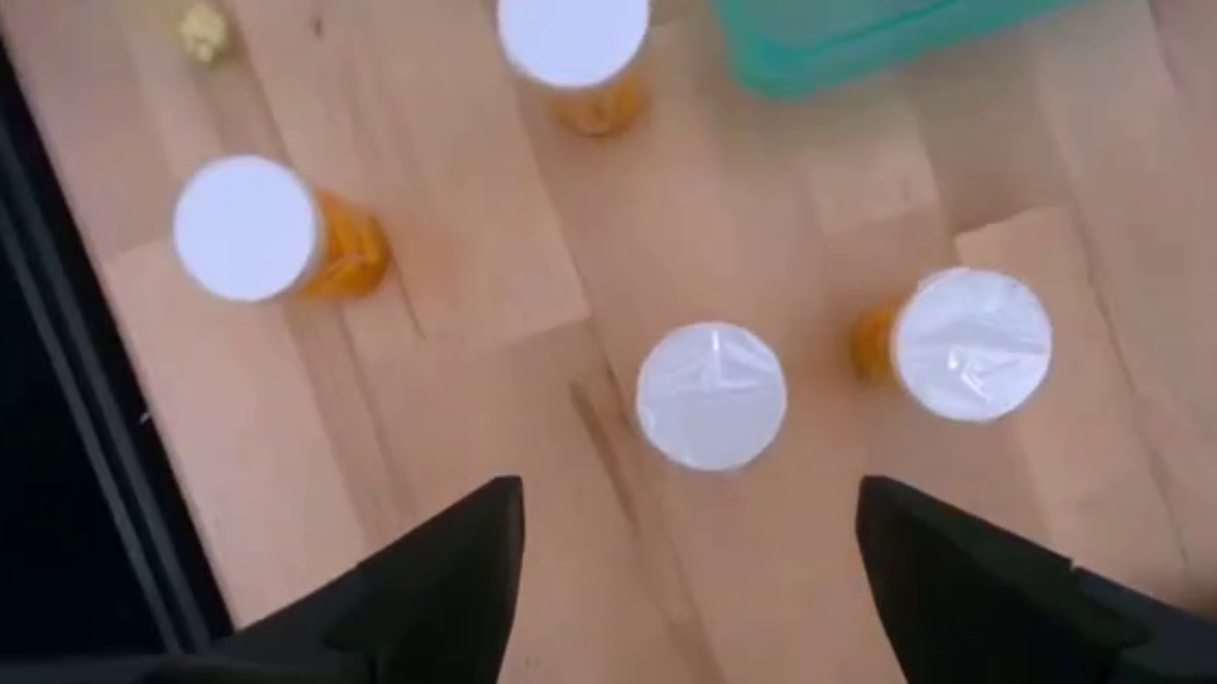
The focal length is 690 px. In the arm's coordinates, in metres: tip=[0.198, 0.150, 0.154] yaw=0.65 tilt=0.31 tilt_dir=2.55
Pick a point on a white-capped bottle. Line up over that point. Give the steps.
White-capped bottle: pixel (710, 396)
Where the gripper would land: (713, 431)
Gap right in the image ≈ -0.001 m
Gap up in the image ≈ 0.011 m
Image right, in the arm's axes = (cos(yaw), sin(yaw)) = (cos(0.65), sin(0.65)) = (0.796, 0.605)
Image up, in the arm's axes = (-sin(yaw), cos(yaw)) = (-0.605, 0.796)
Move = gap right · image right + gap up · image up = -0.001 · (0.796, 0.605) + 0.011 · (-0.605, 0.796) = (-0.007, 0.008) m
New position = tip + move = (0.198, 0.150) + (-0.007, 0.008) = (0.191, 0.158) m
Distance to move = √((-0.007)² + 0.008²) = 0.011 m
Lined up to begin with (within 0.02 m)? 0.011 < 0.02, so yes
